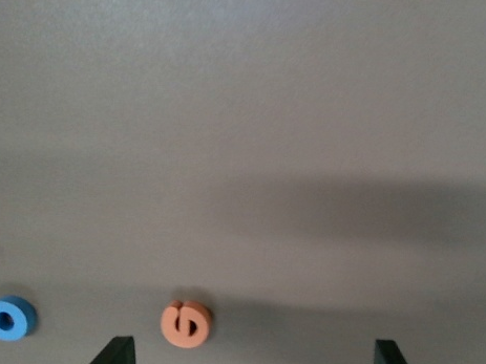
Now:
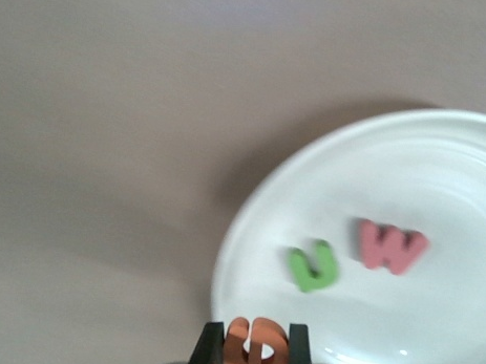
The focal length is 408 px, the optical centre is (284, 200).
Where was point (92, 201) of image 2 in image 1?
[484, 183]
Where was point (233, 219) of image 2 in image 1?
out of view
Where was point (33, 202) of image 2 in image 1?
[423, 203]
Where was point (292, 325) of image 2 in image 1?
on the gripper
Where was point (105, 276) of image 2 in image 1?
out of view
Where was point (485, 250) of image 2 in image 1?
out of view
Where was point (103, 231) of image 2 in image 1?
out of view
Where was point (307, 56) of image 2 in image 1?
out of view
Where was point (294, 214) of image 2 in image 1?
out of view
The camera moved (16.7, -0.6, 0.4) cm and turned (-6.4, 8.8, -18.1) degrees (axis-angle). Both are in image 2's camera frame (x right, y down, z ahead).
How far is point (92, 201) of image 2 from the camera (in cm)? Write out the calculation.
Match in image 1: (484, 183)
Lens distortion: small
Without the rotation = (484, 183) rotated by (6.4, -8.8, 18.1) degrees = (415, 190)
Parallax in x = 415 − 92 = 323 px
Pixels from centre = 415 − 284 = 131 px
Depth = (focal length × move right − pixels from centre × move ahead) / parallax = (408 × 16.7 − 131 × 0.4) / 323 = (6813.6 − 52.4) / 323 = 6761.2 / 323 = 20.9 cm
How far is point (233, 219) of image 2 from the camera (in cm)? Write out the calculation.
Match in image 1: out of view, so can't triangulate
Depth ≈ 21.2 cm
